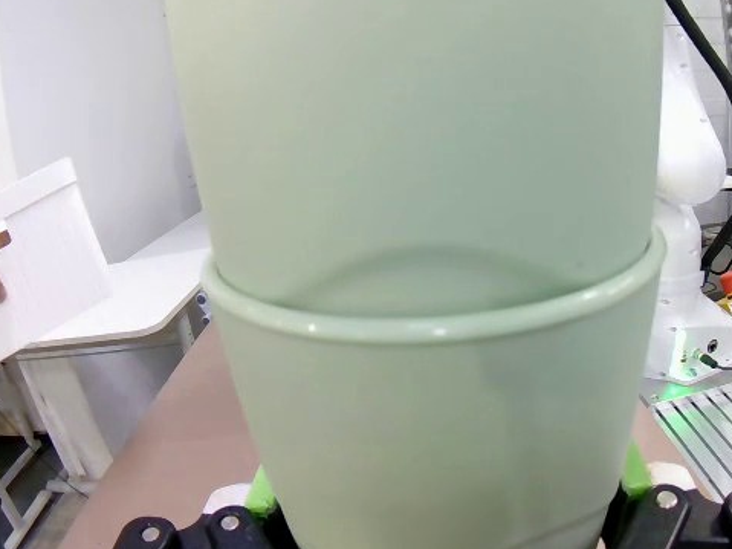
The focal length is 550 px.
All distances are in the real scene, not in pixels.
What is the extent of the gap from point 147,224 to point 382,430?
282.5 centimetres

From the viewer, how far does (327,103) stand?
6.1 cm

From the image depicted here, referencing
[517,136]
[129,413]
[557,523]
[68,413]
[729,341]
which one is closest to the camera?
[517,136]

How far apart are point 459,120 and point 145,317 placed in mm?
1141

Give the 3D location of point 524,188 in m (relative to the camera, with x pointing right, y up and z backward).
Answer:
(0.019, 0.010, -0.063)

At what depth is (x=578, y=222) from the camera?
6.7 centimetres

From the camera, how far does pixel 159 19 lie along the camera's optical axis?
3.01m

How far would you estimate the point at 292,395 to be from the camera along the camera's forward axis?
77 mm

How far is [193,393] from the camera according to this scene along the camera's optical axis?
72.0 centimetres

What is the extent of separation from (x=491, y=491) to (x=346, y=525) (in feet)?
0.08

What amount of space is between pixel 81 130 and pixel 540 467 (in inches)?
96.67

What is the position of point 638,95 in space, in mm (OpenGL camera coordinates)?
(36, 24, -66)

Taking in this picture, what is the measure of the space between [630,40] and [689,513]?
0.08m

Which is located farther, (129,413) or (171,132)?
(171,132)

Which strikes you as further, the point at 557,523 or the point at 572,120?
the point at 557,523

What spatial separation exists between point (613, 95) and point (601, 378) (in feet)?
0.13

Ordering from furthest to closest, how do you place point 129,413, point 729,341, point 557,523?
point 129,413
point 729,341
point 557,523

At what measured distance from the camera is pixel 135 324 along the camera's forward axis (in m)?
1.07

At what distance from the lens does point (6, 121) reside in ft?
5.21

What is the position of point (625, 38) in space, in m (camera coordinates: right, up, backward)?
(0.033, 0.030, -0.061)

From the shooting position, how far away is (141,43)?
2752 mm

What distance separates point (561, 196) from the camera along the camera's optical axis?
65 mm
